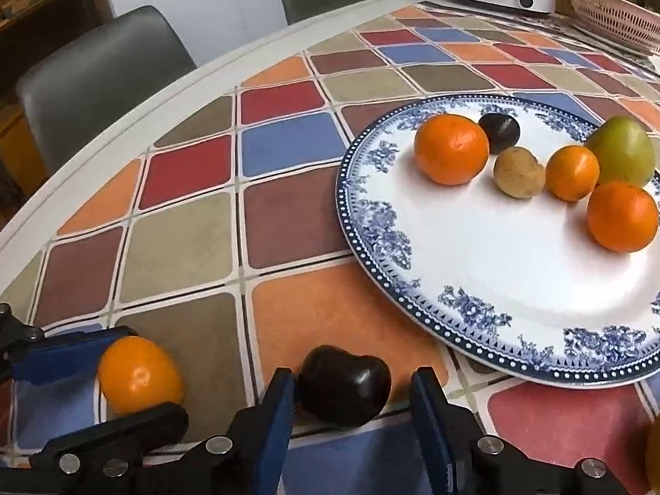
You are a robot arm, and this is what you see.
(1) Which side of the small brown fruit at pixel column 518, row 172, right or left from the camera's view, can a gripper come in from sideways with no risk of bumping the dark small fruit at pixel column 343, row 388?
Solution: Right
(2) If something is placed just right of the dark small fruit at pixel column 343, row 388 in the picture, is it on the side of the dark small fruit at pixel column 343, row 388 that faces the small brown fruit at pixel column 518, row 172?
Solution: Yes
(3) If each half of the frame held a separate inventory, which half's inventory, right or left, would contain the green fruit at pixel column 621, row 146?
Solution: Right
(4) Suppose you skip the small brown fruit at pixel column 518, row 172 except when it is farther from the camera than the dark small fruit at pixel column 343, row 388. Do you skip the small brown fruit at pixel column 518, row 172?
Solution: No
